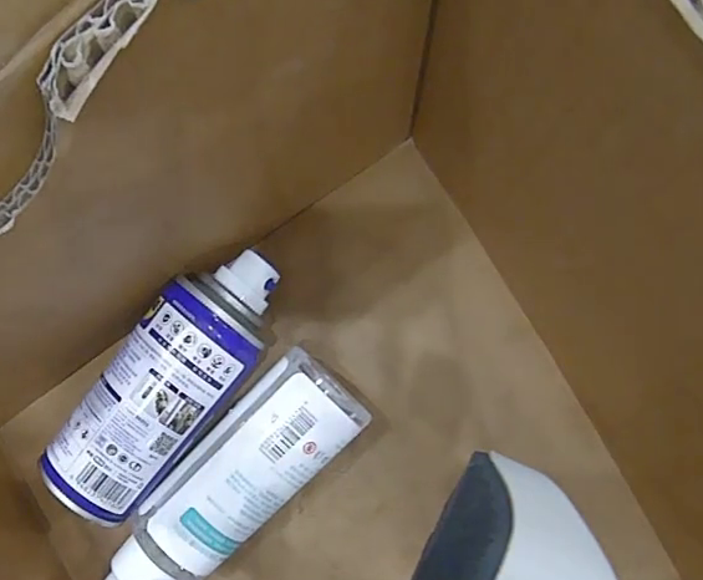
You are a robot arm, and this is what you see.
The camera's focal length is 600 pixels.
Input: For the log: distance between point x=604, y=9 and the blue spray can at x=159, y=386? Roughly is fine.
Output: 6 in.
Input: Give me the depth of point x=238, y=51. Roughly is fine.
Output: 6 in.
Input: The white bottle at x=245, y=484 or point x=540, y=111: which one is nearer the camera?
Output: Point x=540, y=111.
